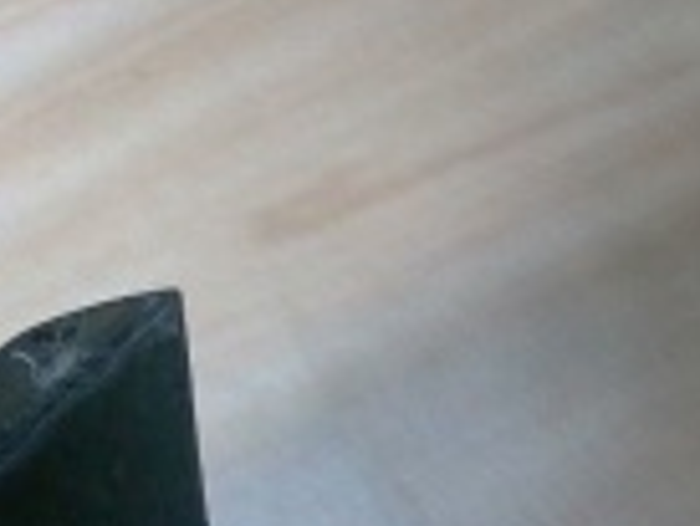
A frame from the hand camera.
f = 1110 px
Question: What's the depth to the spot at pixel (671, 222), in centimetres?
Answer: 15.4

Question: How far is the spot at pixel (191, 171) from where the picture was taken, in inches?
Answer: 7.1

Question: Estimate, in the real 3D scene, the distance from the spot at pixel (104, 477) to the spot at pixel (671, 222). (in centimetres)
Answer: 9.5

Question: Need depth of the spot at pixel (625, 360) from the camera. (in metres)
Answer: 0.146

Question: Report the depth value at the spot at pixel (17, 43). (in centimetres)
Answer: 20.2

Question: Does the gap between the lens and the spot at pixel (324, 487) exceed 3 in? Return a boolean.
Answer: True

